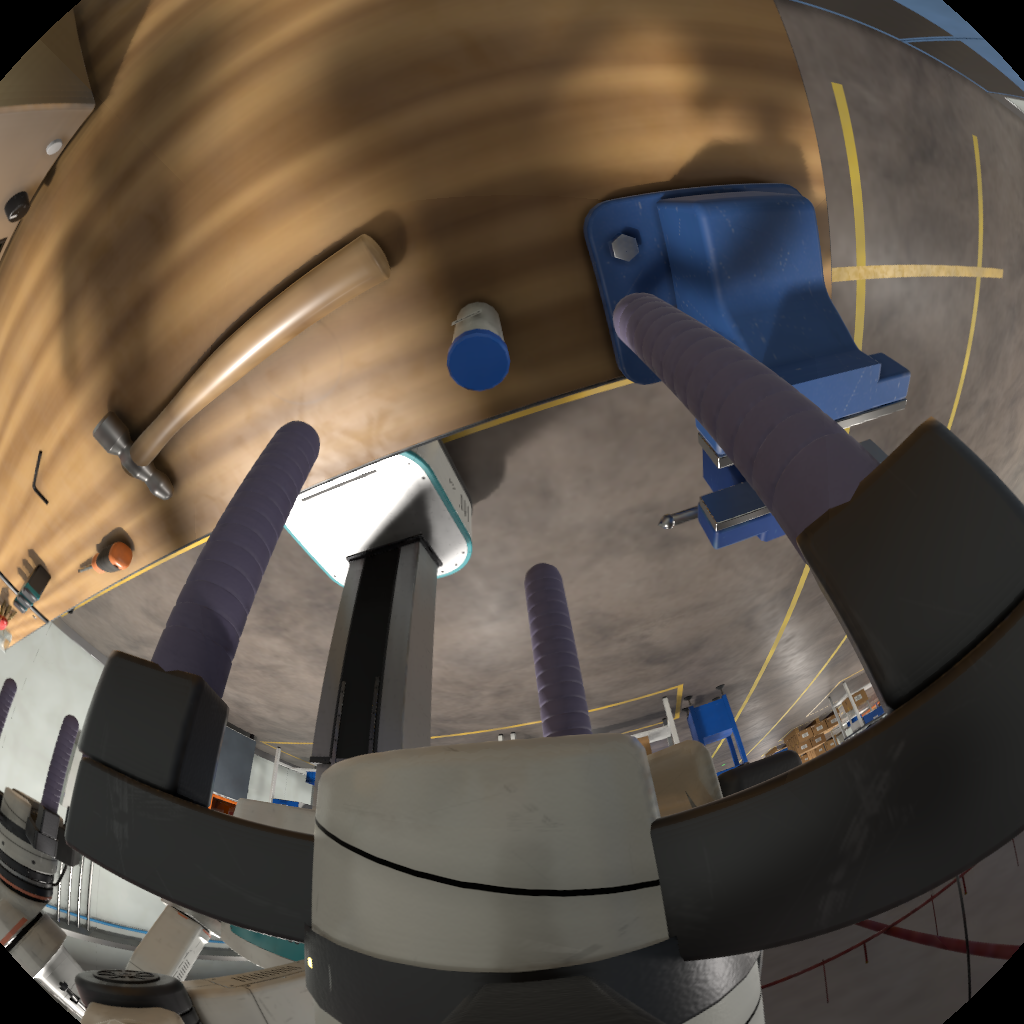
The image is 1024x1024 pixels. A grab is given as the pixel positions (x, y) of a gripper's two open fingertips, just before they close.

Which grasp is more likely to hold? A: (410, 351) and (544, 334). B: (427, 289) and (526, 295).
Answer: A

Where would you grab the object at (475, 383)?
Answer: [[429, 344], [523, 343]]

